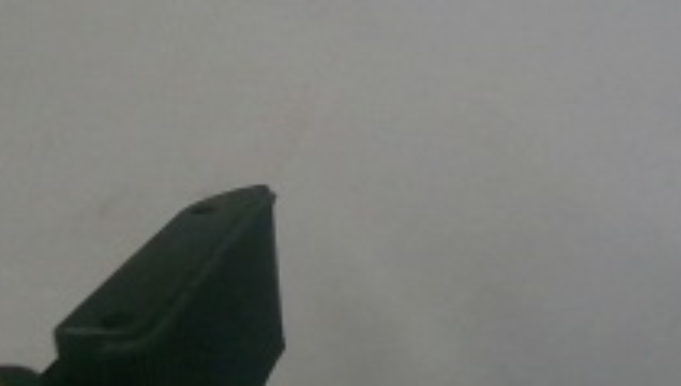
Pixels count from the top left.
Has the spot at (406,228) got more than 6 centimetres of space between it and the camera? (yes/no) yes
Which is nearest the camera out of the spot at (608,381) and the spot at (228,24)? the spot at (608,381)
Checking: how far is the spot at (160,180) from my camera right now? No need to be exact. ~17 centimetres
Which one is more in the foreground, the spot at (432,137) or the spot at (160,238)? the spot at (160,238)
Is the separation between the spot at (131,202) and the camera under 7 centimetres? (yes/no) no
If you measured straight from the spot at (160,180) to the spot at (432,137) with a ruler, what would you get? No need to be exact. ~6 centimetres
